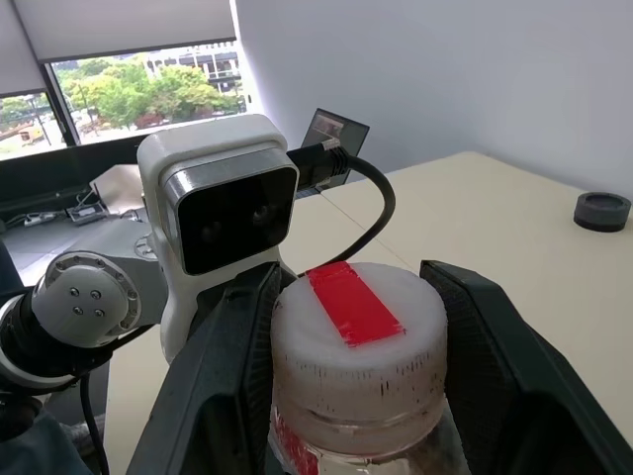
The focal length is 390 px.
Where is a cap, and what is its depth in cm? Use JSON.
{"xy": [353, 346], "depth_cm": 7.2}
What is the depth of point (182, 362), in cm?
6.8
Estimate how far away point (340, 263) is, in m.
0.097
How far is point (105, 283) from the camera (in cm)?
18.7
